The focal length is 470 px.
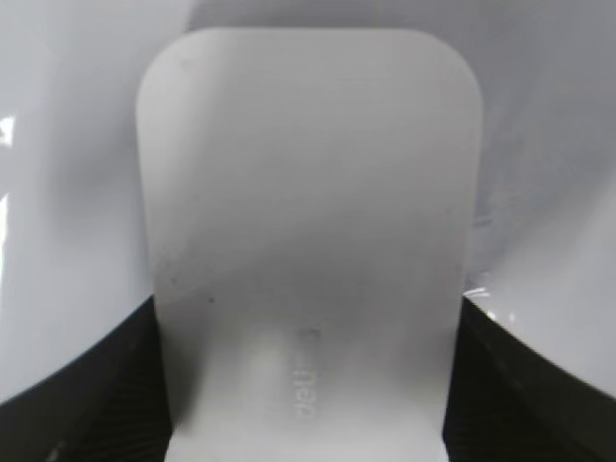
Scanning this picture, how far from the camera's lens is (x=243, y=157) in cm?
8.6

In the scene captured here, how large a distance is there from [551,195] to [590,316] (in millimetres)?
46

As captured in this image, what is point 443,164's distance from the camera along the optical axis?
0.285 feet

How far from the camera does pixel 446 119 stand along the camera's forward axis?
0.278 ft

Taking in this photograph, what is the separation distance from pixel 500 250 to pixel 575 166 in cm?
3.2

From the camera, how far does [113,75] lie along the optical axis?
0.423 ft

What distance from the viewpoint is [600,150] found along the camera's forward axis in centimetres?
13.6

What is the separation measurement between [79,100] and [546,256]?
0.145m

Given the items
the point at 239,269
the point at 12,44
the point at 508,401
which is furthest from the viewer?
the point at 12,44

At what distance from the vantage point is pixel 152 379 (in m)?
0.093

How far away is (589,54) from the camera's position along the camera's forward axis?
0.415 ft

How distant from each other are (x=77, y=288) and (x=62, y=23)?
8.0 centimetres

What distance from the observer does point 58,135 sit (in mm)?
135

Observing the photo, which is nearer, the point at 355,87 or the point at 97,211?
the point at 355,87

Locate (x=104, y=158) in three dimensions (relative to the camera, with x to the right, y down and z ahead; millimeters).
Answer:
(-59, -16, 137)

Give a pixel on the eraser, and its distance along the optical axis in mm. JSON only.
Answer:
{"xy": [309, 221], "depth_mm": 89}

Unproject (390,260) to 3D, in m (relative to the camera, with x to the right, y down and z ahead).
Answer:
(0.015, 0.009, 0.091)

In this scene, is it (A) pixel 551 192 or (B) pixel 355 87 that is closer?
(B) pixel 355 87
